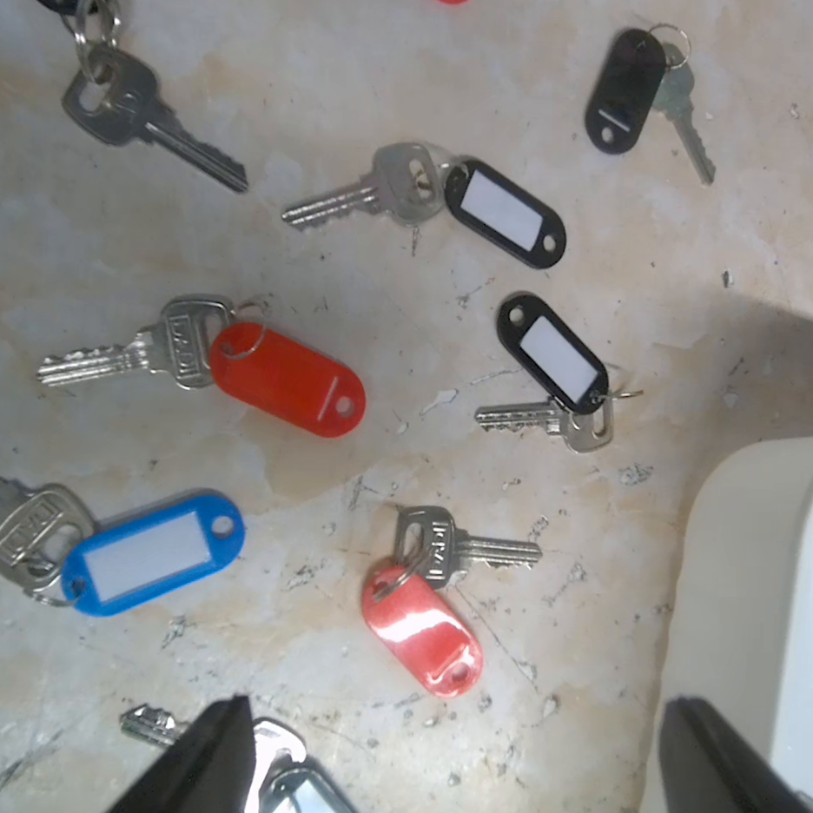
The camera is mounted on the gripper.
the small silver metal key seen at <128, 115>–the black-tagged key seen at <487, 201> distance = 11.1 centimetres
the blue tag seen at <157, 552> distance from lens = 16.6 centimetres
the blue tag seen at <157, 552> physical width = 2.2 centimetres
